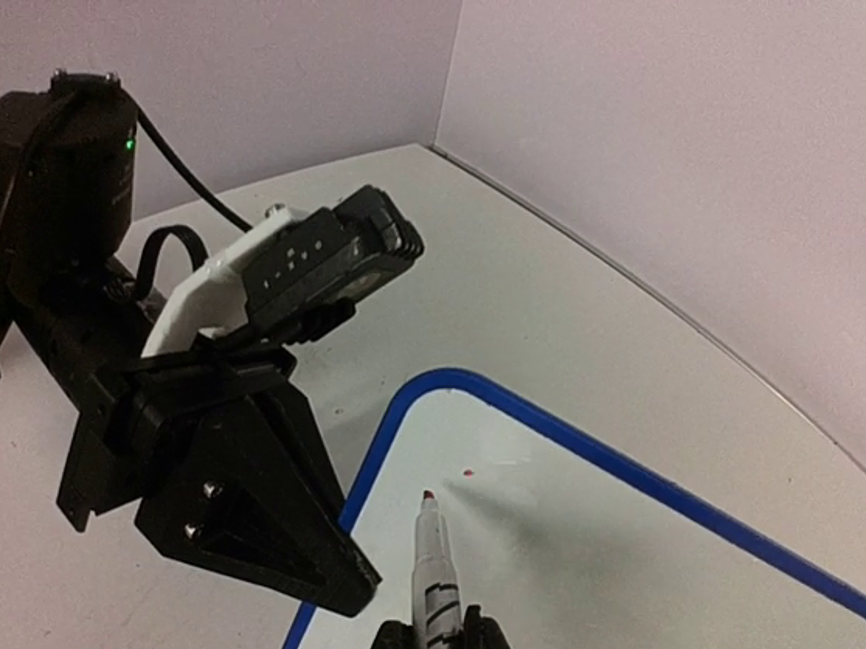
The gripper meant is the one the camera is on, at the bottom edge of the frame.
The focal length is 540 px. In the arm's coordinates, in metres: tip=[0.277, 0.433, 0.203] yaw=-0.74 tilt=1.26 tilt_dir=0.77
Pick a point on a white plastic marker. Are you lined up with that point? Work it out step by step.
White plastic marker: at (438, 621)
Going straight down, the gripper lands at: (448, 641)
Offset right in the image ≈ -0.003 m
Offset up in the image ≈ 0.002 m
Image right, in the arm's axes = (cos(yaw), sin(yaw)) = (cos(-0.74), sin(-0.74)) = (0.738, -0.674)
Image up, in the arm's axes = (-sin(yaw), cos(yaw)) = (0.674, 0.738)
Move = offset right × image right + offset up × image up = -0.003 × (0.738, -0.674) + 0.002 × (0.674, 0.738) = (-0.001, 0.003) m
New position = tip + move = (0.277, 0.433) + (-0.001, 0.003) = (0.276, 0.436) m
Distance to move = √((-0.001)² + 0.003²) = 0.003 m
Lined up (within 0.02 m)? 0.003 < 0.02, so yes
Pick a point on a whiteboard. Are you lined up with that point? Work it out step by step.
Whiteboard: at (658, 624)
Going straight down, the gripper lands at: (448, 641)
Offset right in the image ≈ 0.069 m
Offset up in the image ≈ 0.013 m
Image right, in the arm's axes = (cos(yaw), sin(yaw)) = (cos(-0.74), sin(-0.74)) = (0.738, -0.674)
Image up, in the arm's axes = (-sin(yaw), cos(yaw)) = (0.674, 0.738)
Move = offset right × image right + offset up × image up = 0.069 × (0.738, -0.674) + 0.013 × (0.674, 0.738) = (0.060, -0.037) m
New position = tip + move = (0.277, 0.433) + (0.060, -0.037) = (0.337, 0.396) m
Distance to move = √(0.060² + (-0.037)²) = 0.070 m
Lined up (within 0.02 m)? 0.070 ≥ 0.02, so no
